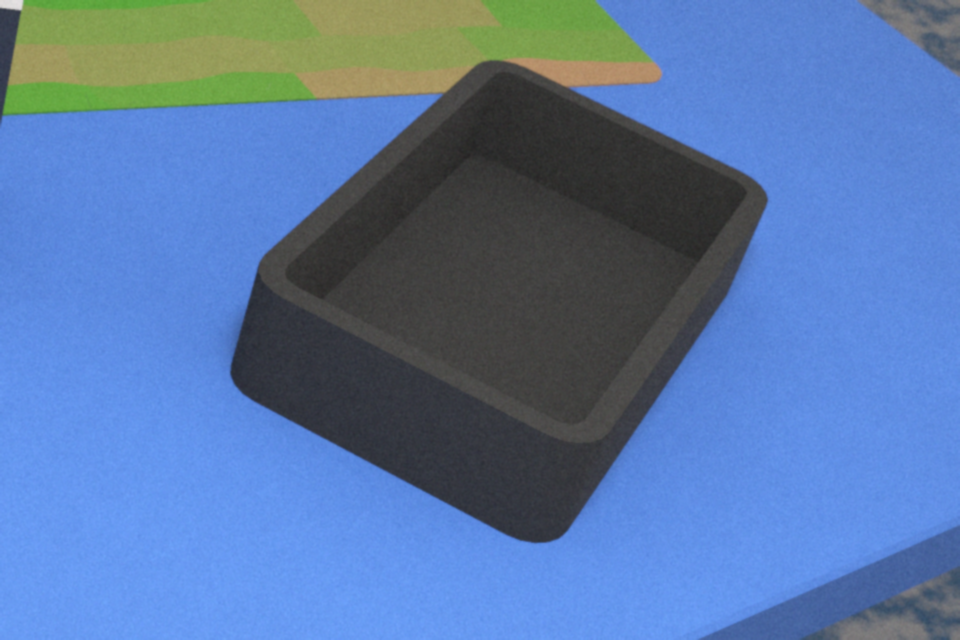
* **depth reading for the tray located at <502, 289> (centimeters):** 68.6
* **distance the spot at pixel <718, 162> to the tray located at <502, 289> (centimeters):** 9.3
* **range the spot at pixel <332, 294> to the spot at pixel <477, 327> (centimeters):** 4.7
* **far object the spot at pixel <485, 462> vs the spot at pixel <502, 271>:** spot at pixel <502, 271>
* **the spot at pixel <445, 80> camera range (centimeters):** 78.8
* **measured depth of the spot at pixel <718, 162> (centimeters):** 71.9
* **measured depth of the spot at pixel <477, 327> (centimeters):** 66.5
